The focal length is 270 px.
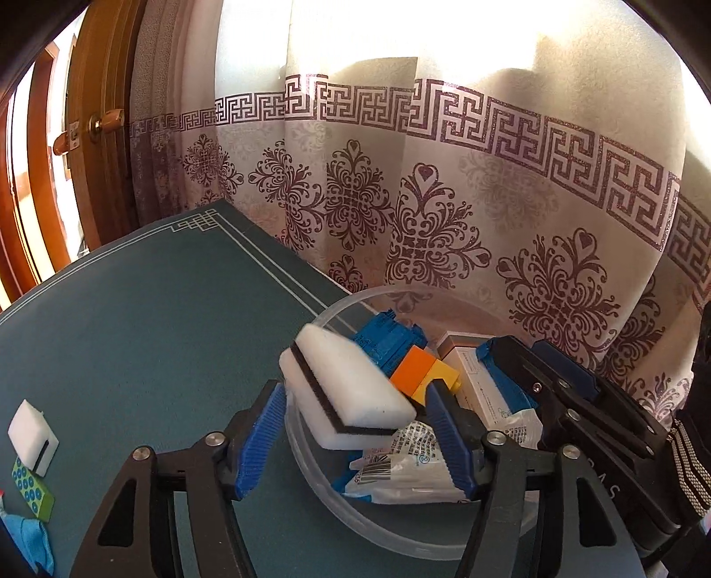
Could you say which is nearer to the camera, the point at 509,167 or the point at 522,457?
the point at 522,457

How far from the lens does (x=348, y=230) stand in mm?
352

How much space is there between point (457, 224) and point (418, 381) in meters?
0.14

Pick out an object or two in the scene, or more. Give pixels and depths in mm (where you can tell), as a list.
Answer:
- clear plastic bowl (310, 471)
- patterned curtain (445, 200): 201 mm
- green dotted block (30, 485)
- brick (422, 371): 174 mm
- blue cloth (26, 543)
- small white sponge (33, 436)

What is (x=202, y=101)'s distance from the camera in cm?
42.8

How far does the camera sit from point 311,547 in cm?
11.5

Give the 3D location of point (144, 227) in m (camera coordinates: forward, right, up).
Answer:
(0.337, -0.354, 0.142)

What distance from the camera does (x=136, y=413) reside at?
149 millimetres

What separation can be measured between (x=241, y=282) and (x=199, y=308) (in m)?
0.06

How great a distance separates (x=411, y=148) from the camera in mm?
180

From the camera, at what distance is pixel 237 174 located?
1.211 ft

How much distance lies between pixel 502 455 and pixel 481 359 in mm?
144

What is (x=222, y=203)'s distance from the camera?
0.42 metres

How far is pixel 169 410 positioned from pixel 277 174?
380mm

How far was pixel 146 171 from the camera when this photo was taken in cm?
53.9

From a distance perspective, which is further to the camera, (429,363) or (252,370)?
(252,370)

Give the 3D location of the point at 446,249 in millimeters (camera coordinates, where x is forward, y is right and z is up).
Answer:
(234, 80, 58)

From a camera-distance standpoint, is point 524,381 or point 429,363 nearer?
point 524,381
